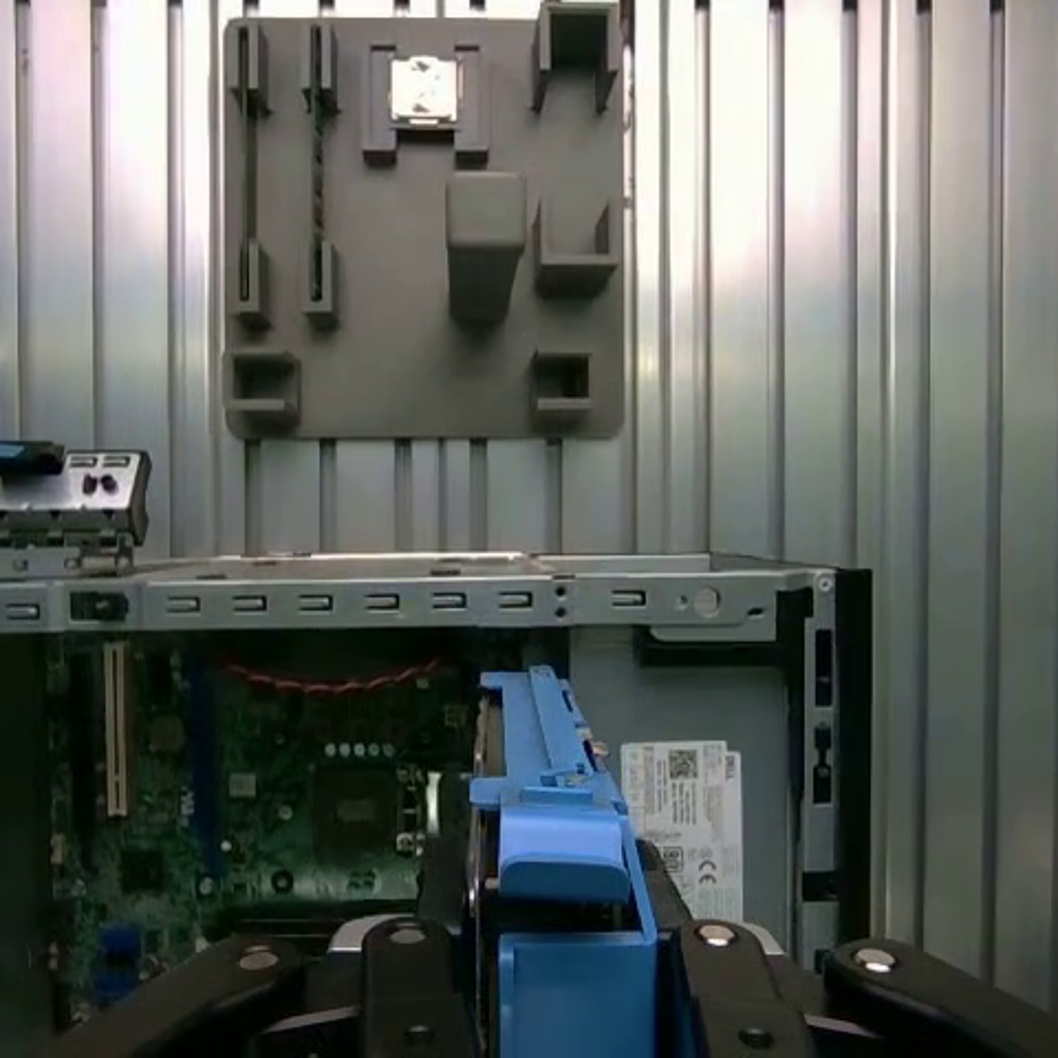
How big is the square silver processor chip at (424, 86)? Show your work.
True size ≈ 3.3 cm
Edge pixels: (424, 58), (424, 124)
Size in pixels = 124 - 58 = 66 px
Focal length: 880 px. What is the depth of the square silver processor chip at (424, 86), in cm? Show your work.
Depth = focal length × true size / size in pixels = 880 × 3.3 / 66 = 44.0 cm
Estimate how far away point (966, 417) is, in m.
0.47
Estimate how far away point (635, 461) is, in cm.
46.4
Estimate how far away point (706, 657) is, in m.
0.30
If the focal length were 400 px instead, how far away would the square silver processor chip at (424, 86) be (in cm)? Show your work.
Depth = focal length × true size / size in pixels = 400 × 3.3 / 66 = 20.0 cm
